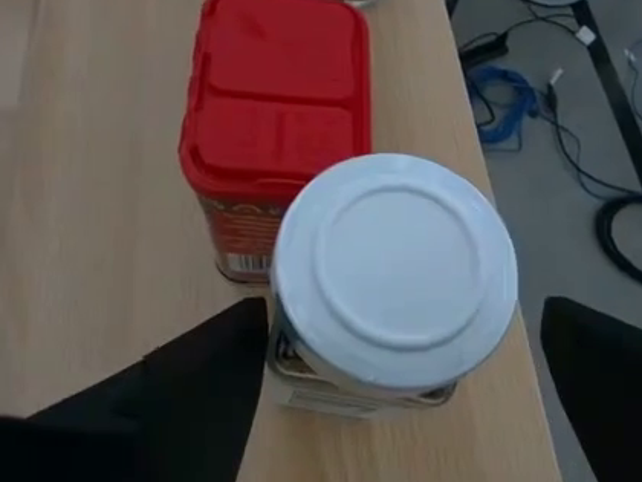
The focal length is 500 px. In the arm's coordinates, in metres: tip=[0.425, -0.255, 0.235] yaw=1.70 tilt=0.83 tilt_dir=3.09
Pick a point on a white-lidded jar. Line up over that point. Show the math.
White-lidded jar: pixel (392, 270)
Spot straight below the gripper: (407, 319)
Error right in the image ≈ -0.010 m
Error up in the image ≈ 0.002 m
Image right, in the arm's axes = (cos(yaw), sin(yaw)) = (cos(1.70), sin(1.70)) = (-0.129, 0.992)
Image up, in the arm's axes = (-sin(yaw), cos(yaw)) = (-0.992, -0.129)
Move = error right · image right + error up · image up = -0.010 · (-0.129, 0.992) + 0.002 · (-0.992, -0.129) = (-0.001, -0.010) m
New position = tip + move = (0.425, -0.255) + (-0.001, -0.010) = (0.424, -0.265) m
Length of the move = √((-0.001)² + (-0.010)²) = 0.010 m
Lined up to begin with (within 0.02 m)? 0.010 < 0.02, so yes
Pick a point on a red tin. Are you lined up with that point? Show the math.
Red tin: pixel (274, 103)
Spot straight below the gripper: (407, 319)
Error right in the image ≈ -0.033 m
Error up in the image ≈ 0.056 m
Image right, in the arm's axes = (cos(yaw), sin(yaw)) = (cos(1.70), sin(1.70)) = (-0.129, 0.992)
Image up, in the arm's axes = (-sin(yaw), cos(yaw)) = (-0.992, -0.129)
Move = error right · image right + error up · image up = -0.033 · (-0.129, 0.992) + 0.056 · (-0.992, -0.129) = (-0.051, -0.040) m
New position = tip + move = (0.425, -0.255) + (-0.051, -0.040) = (0.374, -0.295) m
Length of the move = √((-0.051)² + (-0.040)²) = 0.065 m
Lined up (within 0.02 m)? 0.065 ≥ 0.02, so no
